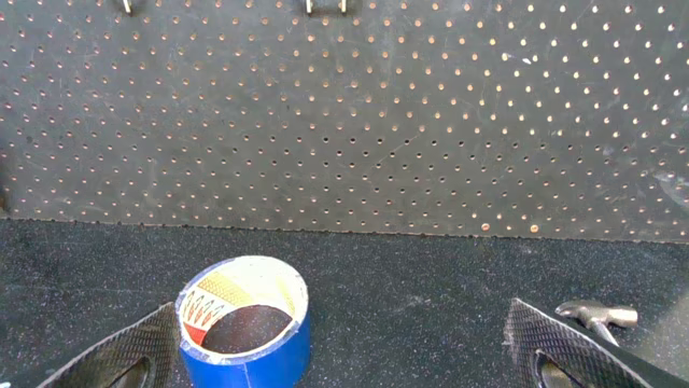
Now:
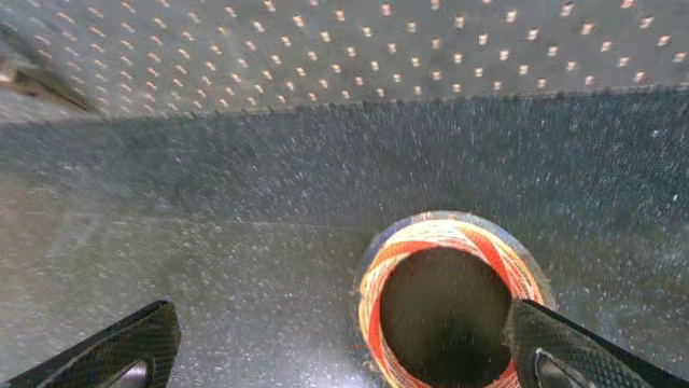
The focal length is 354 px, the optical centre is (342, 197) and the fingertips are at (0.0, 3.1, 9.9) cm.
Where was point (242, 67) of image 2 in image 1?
[153, 188]
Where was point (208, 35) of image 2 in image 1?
[137, 159]
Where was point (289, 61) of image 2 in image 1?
[186, 188]
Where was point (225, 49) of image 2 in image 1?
[146, 171]
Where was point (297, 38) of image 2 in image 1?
[196, 172]
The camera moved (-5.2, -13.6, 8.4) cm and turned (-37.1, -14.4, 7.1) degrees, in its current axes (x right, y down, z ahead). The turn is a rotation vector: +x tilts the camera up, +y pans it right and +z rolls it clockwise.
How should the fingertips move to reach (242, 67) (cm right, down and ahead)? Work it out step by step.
Match in image 1: (153, 188)
Lens distortion: small
Corrected for the turn = (153, 188) rotated by (37.1, 14.4, -7.1) degrees = (213, -44)
Parallax in y = -44 - 67 = -111 px
Pixels from centre = -44 - 197 = -241 px
Depth = (focal length × move down - pixels from centre × move ahead) / parallax = (354 × (-13.6) - (-241) × 8.4) / (-111) = (-4814.4 - (-2024.4)) / (-111) = -2790 / (-111) = 25.1 cm
Right of the camera = (x - centre x) × depth / focal length = (242 - 342) × 25.1 / 354 = -7.1 cm
Down from the camera = (y - centre y) × depth / focal length = (67 - 197) × 25.1 / 354 = -9.2 cm
Offset = (right, down, depth) - fingertips = (-7.1, -9.2, 25.1) - (0.0, 3.1, 9.9) = (-7.1, -12.3, 15.2) cm
If I closed now, would that point be between the fingertips? no
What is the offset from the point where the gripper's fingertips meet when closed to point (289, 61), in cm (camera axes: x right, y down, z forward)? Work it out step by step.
Match in image 1: (186, 188)
Lens distortion: small
Corrected for the turn = (186, 188) rotated by (37.1, 14.4, -7.1) degrees = (246, -52)
Parallax in y = -52 - 61 = -113 px
Pixels from centre = -52 - 197 = -249 px
Depth = (focal length × move down - pixels from centre × move ahead) / parallax = (354 × (-13.6) - (-249) × 8.4) / (-113) = (-4814.4 - (-2091.6)) / (-113) = -2722.8 / (-113) = 24.1 cm
Right of the camera = (x - centre x) × depth / focal length = (289 - 342) × 24.1 / 354 = -3.6 cm
Down from the camera = (y - centre y) × depth / focal length = (61 - 197) × 24.1 / 354 = -9.3 cm
Offset = (right, down, depth) - fingertips = (-3.6, -9.3, 24.1) - (0.0, 3.1, 9.9) = (-3.6, -12.4, 14.2) cm
If I closed now, would that point be between the fingertips? no
